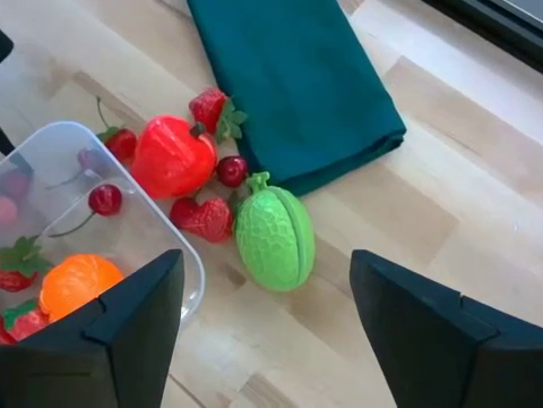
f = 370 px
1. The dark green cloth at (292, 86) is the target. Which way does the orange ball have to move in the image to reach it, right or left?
Right.
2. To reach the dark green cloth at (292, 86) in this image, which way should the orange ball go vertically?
Up.
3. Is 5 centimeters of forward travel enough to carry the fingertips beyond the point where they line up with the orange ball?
No.
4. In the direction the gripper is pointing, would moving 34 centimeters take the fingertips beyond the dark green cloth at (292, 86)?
Yes.
